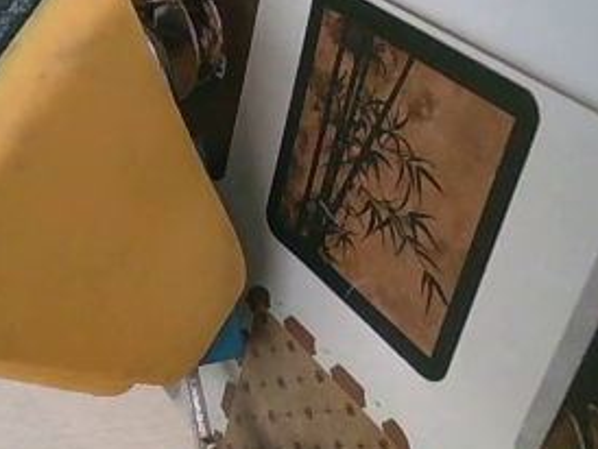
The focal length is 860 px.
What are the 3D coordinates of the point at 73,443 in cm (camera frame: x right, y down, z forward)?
(-6.0, 5.8, 22.6)

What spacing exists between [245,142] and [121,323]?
0.03 meters

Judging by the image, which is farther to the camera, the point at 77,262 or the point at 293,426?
the point at 293,426

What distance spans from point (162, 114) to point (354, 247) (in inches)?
0.94

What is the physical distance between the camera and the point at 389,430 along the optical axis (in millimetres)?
87

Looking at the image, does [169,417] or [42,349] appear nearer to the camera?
[42,349]

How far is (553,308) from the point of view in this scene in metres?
0.07

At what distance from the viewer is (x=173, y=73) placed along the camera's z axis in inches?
3.96

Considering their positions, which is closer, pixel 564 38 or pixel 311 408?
pixel 564 38

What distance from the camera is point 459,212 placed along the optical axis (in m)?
0.07

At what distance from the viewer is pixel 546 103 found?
0.210ft

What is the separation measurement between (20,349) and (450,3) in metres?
0.04

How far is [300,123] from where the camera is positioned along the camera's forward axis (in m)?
0.09

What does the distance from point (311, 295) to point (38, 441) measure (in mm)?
160

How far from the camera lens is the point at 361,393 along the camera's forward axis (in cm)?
8.9

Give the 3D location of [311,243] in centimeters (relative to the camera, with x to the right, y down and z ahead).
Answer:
(0.1, 0.2, 9.1)

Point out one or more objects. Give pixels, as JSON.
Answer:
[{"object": "thin key", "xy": [201, 410]}]

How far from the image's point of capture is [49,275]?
0.07 meters
